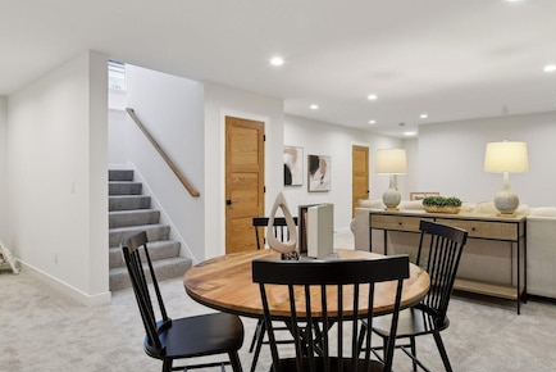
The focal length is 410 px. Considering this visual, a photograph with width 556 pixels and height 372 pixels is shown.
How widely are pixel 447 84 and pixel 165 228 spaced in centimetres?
410

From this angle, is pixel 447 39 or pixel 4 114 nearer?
pixel 447 39

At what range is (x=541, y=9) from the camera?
2.86m

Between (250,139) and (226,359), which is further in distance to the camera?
(250,139)

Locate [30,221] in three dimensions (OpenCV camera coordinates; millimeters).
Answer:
(-3039, 436, 5284)

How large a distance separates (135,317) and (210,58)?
253 centimetres

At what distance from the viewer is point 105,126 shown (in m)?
4.02

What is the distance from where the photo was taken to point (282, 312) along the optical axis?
1.40 metres

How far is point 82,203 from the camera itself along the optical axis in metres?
3.99

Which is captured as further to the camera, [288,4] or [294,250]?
[288,4]

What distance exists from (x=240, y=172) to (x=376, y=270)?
4.24m

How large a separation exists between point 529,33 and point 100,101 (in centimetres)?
387

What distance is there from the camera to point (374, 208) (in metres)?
4.77

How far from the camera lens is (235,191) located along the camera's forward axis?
5313mm

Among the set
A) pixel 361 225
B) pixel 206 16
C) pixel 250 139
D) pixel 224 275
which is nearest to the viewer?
pixel 224 275

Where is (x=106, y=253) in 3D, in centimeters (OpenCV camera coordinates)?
(-163, 65, 406)

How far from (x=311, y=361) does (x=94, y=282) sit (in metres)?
3.25

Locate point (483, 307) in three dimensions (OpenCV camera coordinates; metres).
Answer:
(1.87, 1.10, 3.58)

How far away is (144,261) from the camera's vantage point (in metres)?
4.84

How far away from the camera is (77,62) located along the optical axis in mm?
4142

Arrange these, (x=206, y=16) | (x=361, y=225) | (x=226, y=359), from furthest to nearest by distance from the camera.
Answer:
(x=361, y=225), (x=206, y=16), (x=226, y=359)

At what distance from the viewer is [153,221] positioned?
5568mm

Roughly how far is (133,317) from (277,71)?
9.49 ft
